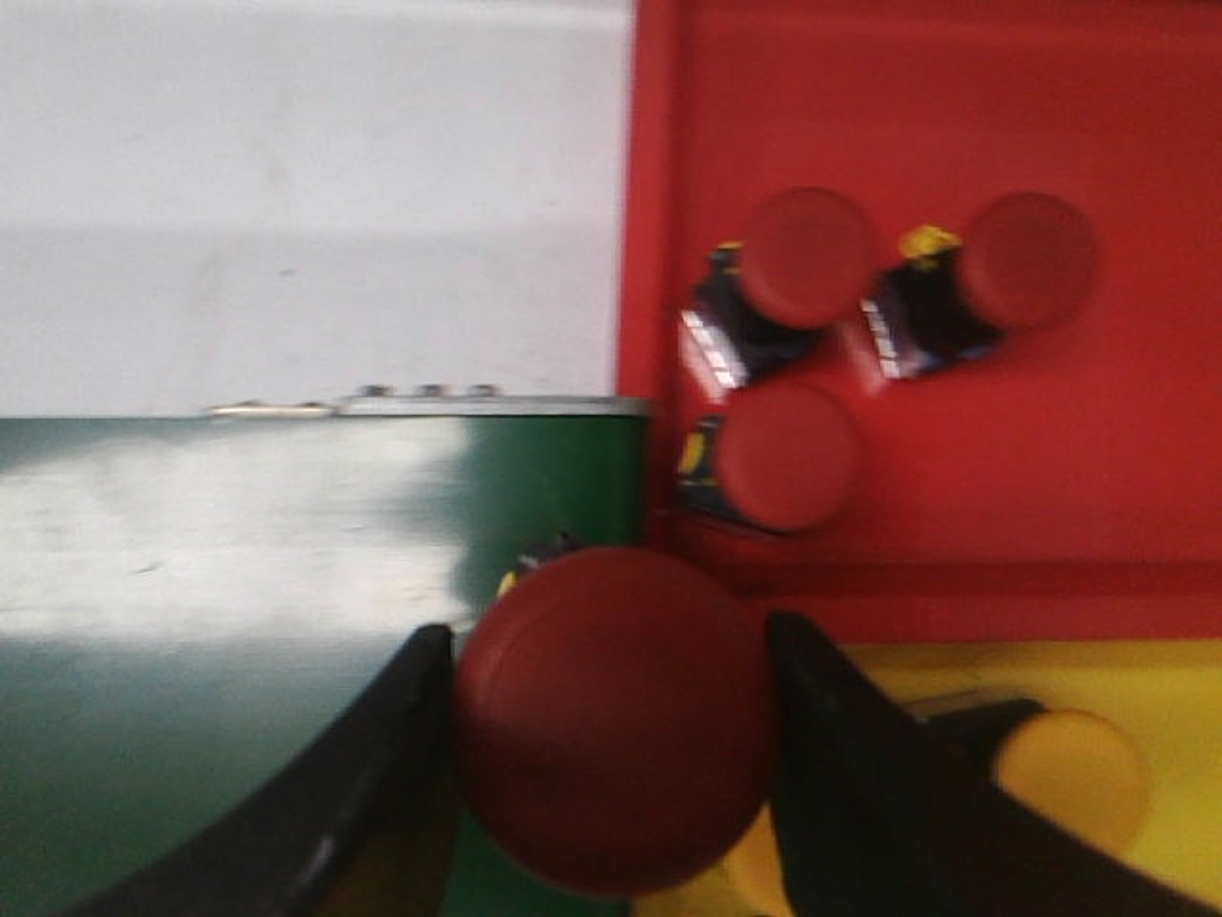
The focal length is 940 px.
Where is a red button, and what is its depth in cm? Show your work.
Position in the image: (808, 262)
Edge pixels: (808, 188), (808, 327)
Size in the image = 327 - 188 = 139 px
True size ~ 3.7 cm
Distance = focal length * true size / size in the image = 940 * 3.7 / 139 = 25.0 cm
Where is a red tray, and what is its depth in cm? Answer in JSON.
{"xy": [1037, 501], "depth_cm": 31.5}
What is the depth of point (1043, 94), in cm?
34.1
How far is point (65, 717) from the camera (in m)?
0.221
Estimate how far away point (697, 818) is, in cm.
9.5
